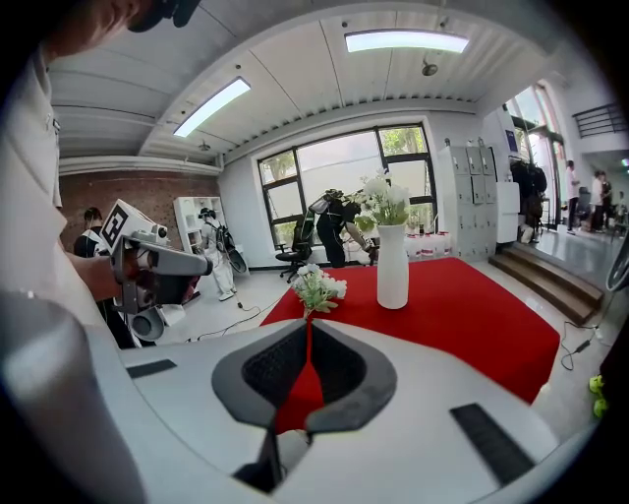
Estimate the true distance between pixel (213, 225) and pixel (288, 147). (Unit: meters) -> I'd say 2.18 m.
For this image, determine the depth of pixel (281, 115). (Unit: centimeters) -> Approximately 206 cm.
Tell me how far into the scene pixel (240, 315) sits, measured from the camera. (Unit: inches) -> Estimated at 72 in.
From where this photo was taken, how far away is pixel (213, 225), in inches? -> The depth is 90 in.
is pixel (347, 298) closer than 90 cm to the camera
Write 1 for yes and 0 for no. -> 1
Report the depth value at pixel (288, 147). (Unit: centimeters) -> It's roughly 279 cm from the lens.
